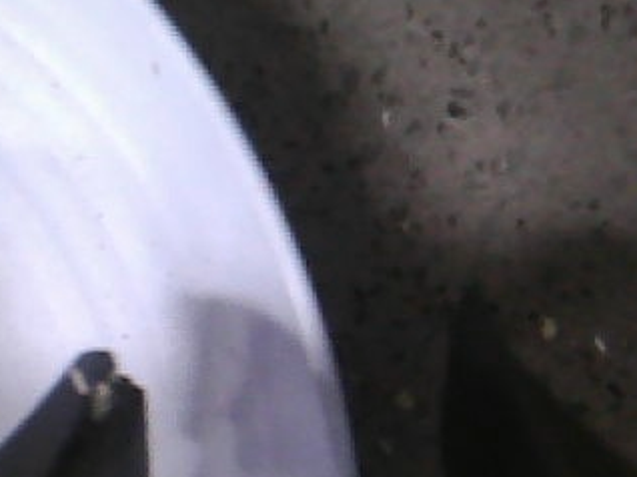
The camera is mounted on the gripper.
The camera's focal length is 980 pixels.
In terms of depth, which comes first from the camera: pixel x=63, y=175 or pixel x=95, y=381?
(a) pixel x=95, y=381 (b) pixel x=63, y=175

a

In terms of depth, which comes first from the camera: pixel x=53, y=333 or pixel x=285, y=399?
(a) pixel x=53, y=333 (b) pixel x=285, y=399

b

Pixel x=469, y=107 is how far from the camera?
(a) 14.1 cm (b) 28.0 cm

a

Find the depth of pixel x=411, y=37.
(a) 8.7 cm (b) 5.3 cm (c) 14.2 cm (d) 23.1 cm

c

How far is pixel x=591, y=289 from me, looking through this camera?
(a) 5.6 cm (b) 13.8 cm (c) 3.6 cm (d) 8.8 cm

b

Distance, pixel x=63, y=175 to pixel x=53, y=333?
(a) 9.6 cm (b) 3.8 cm (c) 6.1 cm (d) 2.4 cm

d

What's the 3D distance pixel x=591, y=289 to pixel x=469, y=107?
(a) 3.0 cm (b) 10.1 cm (c) 5.5 cm (d) 1.6 cm

a

